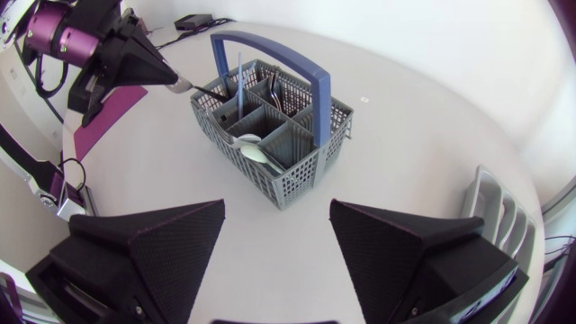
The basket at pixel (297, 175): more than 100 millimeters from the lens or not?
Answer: yes
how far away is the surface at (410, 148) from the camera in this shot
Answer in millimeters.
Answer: 359 millimeters
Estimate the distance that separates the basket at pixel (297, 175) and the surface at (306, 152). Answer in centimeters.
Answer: 4.4 centimeters
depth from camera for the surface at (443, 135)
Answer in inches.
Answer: 14.7 inches
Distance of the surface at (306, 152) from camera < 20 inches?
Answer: yes
